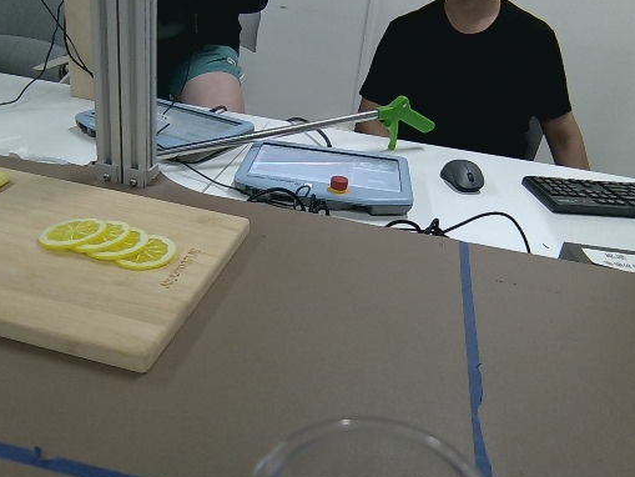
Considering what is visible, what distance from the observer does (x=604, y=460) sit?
1.299 feet

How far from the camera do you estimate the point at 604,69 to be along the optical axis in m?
2.351

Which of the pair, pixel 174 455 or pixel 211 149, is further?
pixel 211 149

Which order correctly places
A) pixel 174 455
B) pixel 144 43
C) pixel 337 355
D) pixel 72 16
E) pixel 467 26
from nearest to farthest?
pixel 174 455, pixel 337 355, pixel 144 43, pixel 72 16, pixel 467 26

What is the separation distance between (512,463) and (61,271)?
0.377 m

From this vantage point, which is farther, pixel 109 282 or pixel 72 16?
pixel 72 16

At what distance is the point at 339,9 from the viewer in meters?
2.397

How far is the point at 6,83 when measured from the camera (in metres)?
1.361

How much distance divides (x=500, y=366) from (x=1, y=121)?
3.501 ft

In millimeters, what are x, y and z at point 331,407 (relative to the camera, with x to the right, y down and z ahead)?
(10, 119, 407)

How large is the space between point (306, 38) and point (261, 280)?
213.1 cm

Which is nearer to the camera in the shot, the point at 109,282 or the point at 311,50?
the point at 109,282

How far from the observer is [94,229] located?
531 millimetres

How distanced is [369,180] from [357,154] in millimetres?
125

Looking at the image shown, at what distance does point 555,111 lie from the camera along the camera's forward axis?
4.970 feet

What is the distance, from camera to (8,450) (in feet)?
1.125

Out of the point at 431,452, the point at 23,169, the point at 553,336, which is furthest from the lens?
the point at 23,169

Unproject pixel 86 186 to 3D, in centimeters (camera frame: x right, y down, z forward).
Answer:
(-25.4, -5.7, 63.2)

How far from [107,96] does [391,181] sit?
20.61 inches

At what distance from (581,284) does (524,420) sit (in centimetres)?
24.4

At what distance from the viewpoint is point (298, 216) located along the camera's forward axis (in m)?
0.670

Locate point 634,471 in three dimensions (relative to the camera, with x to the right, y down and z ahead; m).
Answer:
(0.213, 0.156, 0.391)

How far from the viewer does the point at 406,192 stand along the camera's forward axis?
96.2 cm
